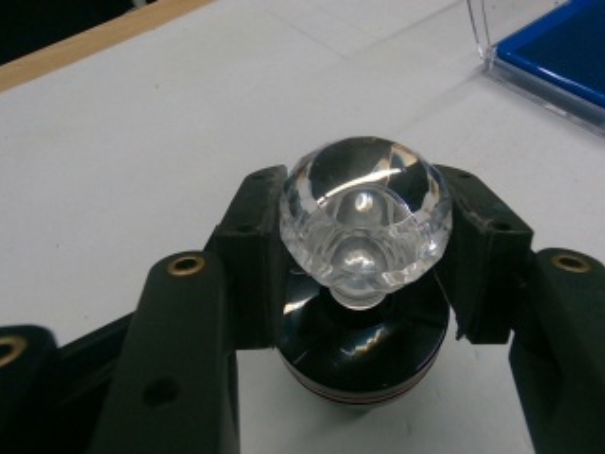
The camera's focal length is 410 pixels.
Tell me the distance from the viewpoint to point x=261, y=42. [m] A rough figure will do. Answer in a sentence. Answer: The camera is 0.30 meters from point x=261, y=42.
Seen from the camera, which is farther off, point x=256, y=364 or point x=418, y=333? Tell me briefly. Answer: Point x=256, y=364.
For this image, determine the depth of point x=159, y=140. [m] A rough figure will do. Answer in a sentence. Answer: The depth is 0.25 meters.
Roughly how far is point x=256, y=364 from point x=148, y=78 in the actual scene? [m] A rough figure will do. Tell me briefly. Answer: Looks like 0.23 meters.
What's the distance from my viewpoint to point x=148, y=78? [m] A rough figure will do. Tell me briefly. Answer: Approximately 0.30 meters.
